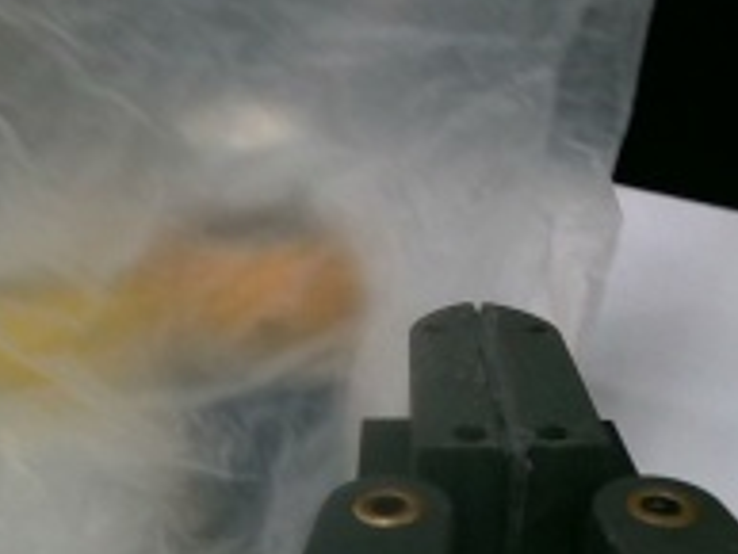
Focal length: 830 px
How far into the scene is point <644, 307>, counting from the camera? Answer in m.
Approx. 0.45 metres

How far into the scene is point <495, 403>, counting from the camera? Answer in m.
Approx. 0.09 metres

How far into the scene is point <713, 387>, counting from the camera? Answer in m.
Approx. 0.39 metres

